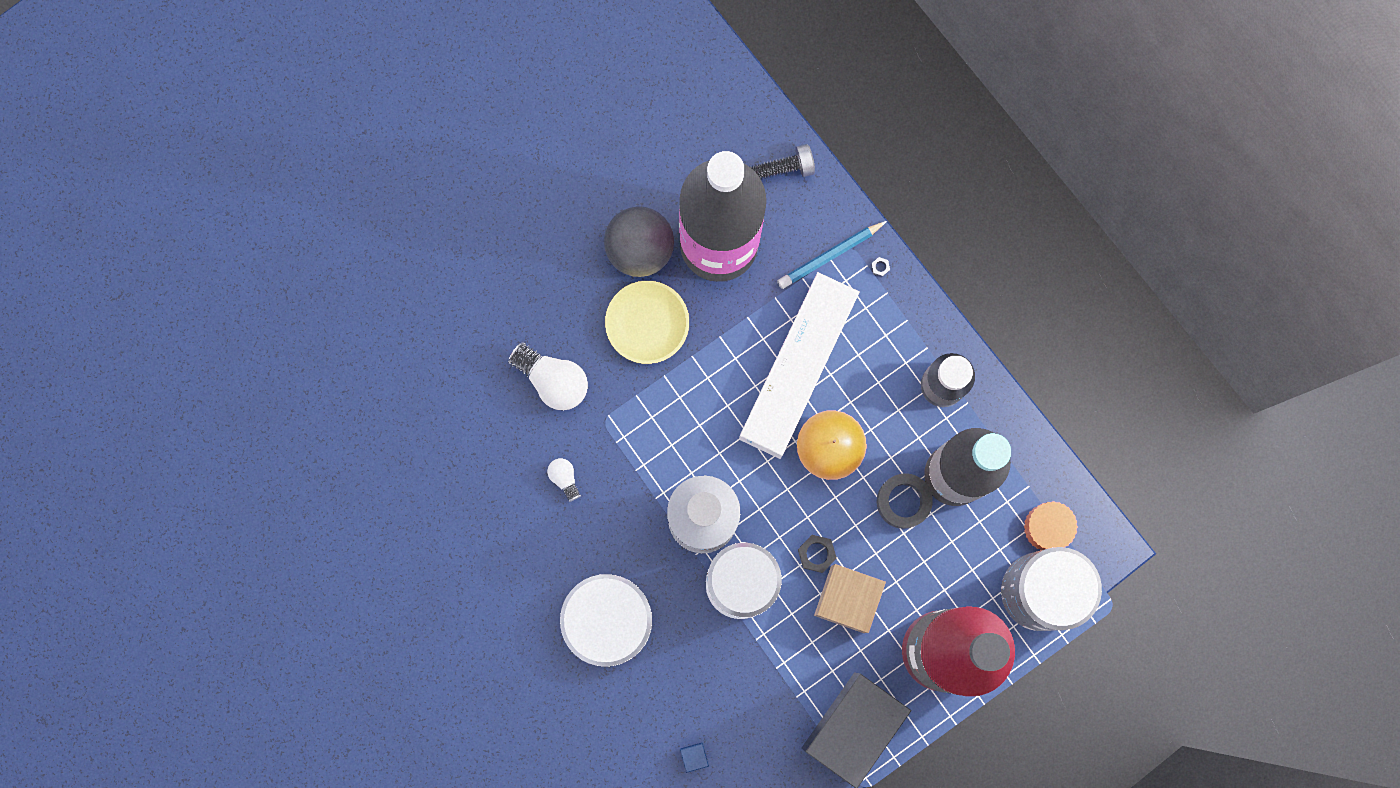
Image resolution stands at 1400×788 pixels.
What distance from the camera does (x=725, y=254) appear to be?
178.5cm

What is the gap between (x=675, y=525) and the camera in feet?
5.864

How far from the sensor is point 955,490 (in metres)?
1.772

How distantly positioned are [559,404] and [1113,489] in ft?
3.125

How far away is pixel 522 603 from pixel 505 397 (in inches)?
7.75

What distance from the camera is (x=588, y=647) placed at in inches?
72.40

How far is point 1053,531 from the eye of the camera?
186.4 centimetres

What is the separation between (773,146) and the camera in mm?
1936

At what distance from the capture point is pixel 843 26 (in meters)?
2.616

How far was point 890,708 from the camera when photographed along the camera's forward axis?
180.1cm

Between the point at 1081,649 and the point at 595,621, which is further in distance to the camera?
the point at 1081,649

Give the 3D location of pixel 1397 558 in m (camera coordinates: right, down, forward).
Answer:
(0.889, 0.210, 2.535)

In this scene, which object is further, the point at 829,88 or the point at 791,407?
the point at 829,88

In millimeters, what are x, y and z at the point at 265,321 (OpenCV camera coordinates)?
(-417, -70, 1910)

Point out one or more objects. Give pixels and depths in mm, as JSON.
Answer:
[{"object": "can", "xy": [606, 620], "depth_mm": 1842}]

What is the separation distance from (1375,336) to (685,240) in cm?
75.7

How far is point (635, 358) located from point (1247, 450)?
3.325 feet
